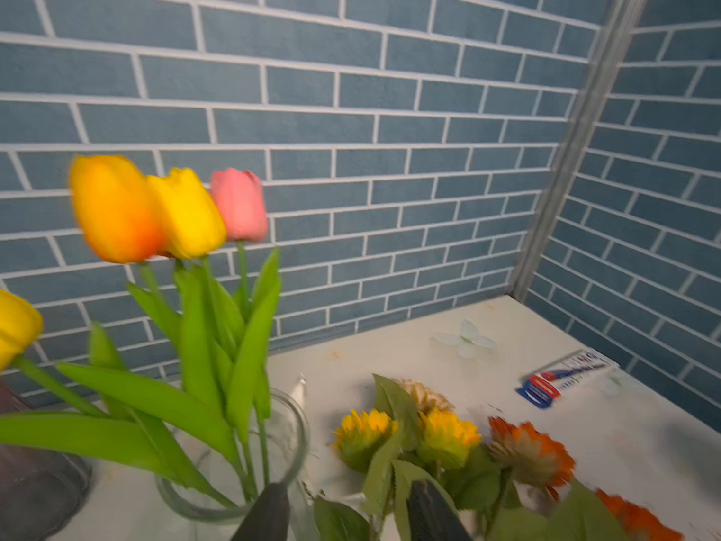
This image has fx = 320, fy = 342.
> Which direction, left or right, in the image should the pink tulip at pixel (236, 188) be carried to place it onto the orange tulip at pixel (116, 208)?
left
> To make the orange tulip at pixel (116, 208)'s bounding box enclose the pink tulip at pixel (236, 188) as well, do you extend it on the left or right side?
right
